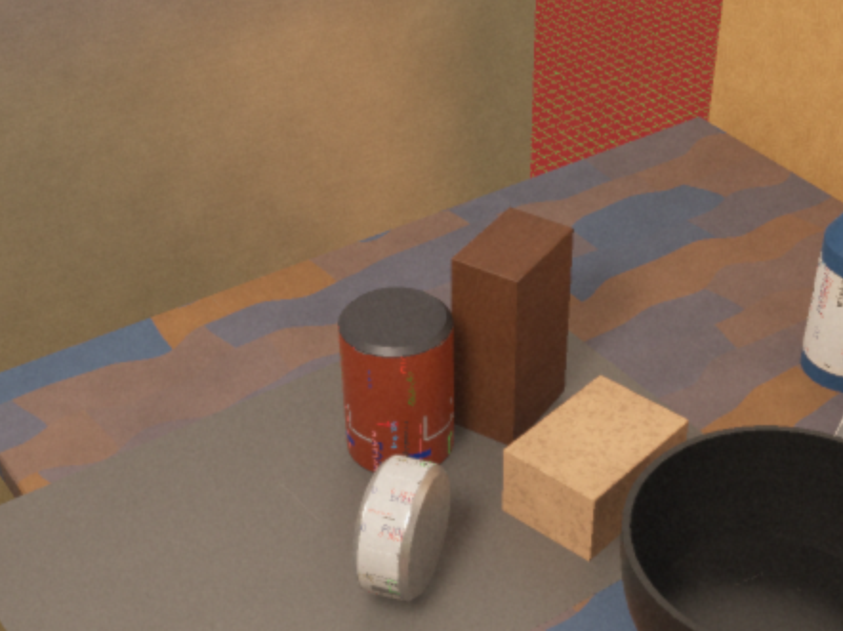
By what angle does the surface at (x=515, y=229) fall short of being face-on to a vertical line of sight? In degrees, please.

0

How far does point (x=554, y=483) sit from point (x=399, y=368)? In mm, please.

121

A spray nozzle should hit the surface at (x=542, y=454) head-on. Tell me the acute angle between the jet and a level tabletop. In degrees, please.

90

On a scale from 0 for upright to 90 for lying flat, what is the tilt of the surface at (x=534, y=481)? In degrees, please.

1

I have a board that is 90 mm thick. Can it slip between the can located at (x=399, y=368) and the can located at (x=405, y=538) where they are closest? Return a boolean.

False

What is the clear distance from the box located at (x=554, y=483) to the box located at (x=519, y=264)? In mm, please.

35

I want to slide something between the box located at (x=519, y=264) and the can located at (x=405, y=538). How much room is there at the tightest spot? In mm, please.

96

